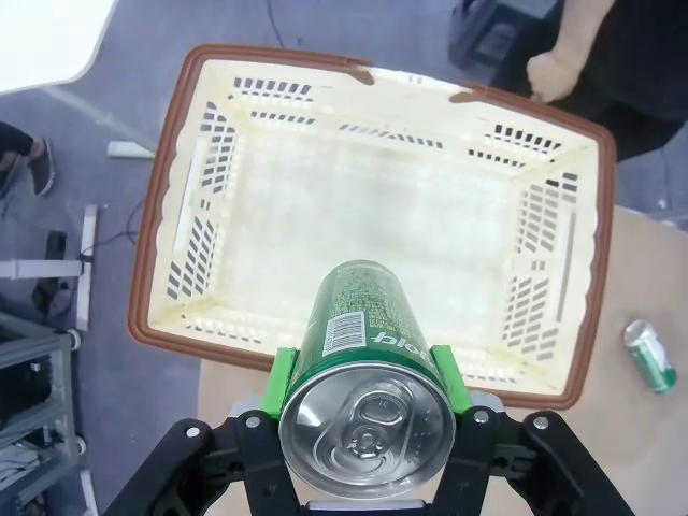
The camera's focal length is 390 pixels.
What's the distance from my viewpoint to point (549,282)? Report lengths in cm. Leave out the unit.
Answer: 35.9
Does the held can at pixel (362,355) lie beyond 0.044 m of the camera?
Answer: Yes.
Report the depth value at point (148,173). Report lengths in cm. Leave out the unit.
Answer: 135.6
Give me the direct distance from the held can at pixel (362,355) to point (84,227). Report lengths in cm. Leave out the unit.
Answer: 162.6
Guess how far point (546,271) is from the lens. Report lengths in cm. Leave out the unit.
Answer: 37.0
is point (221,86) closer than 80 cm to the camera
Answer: Yes.
